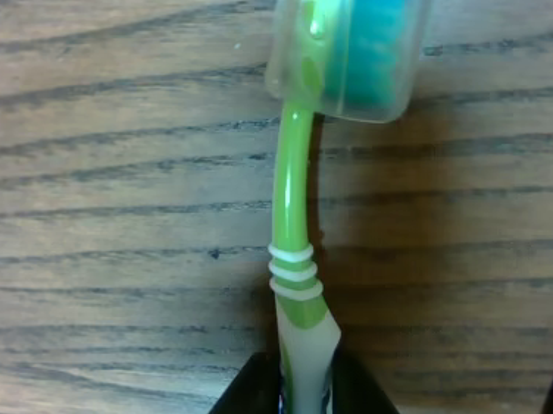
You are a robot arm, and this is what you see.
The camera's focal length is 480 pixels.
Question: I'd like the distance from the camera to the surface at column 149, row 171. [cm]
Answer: It's roughly 9.6 cm from the lens.

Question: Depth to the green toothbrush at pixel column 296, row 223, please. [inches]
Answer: Depth: 3.5 in.

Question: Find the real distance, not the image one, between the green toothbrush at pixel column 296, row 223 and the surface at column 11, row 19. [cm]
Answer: Roughly 6.8 cm in a straight line.

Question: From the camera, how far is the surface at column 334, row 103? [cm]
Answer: Its depth is about 8.2 cm.

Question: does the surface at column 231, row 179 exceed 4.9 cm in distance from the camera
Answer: yes

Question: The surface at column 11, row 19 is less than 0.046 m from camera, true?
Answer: no

